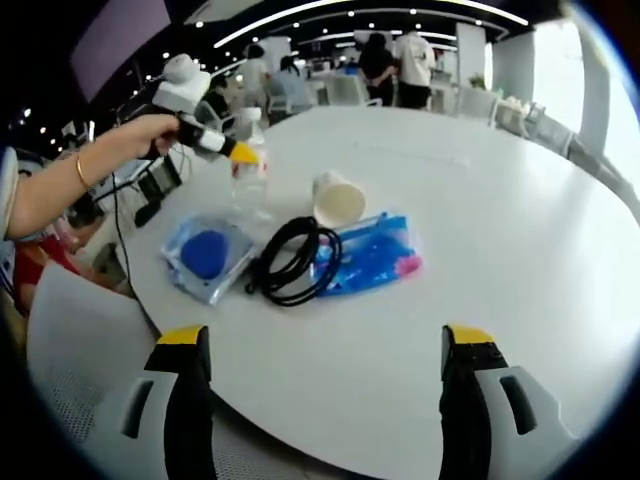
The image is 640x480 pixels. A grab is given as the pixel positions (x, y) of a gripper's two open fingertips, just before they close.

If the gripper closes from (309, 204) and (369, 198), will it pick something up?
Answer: Yes

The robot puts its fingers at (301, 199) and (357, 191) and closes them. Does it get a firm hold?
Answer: Yes

